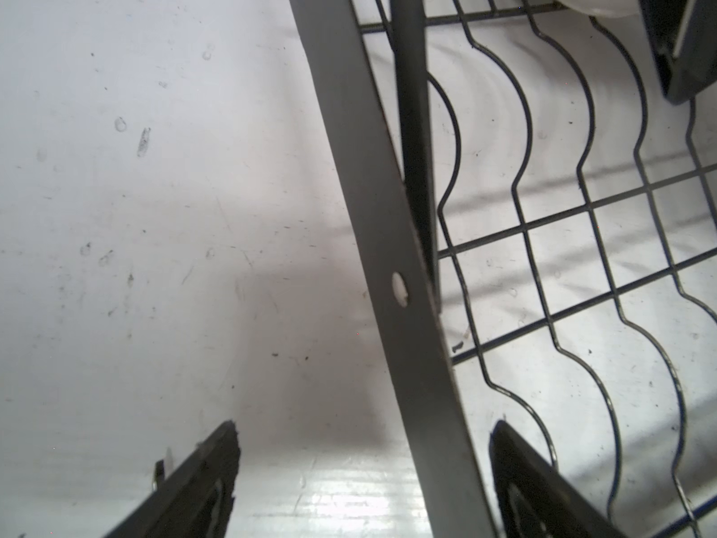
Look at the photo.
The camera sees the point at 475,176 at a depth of 139 millimeters.
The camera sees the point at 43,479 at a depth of 107 millimeters.
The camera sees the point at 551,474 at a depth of 72 millimeters.
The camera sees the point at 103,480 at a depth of 110 millimeters.
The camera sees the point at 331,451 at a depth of 125 millimeters.
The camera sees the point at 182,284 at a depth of 121 millimeters.
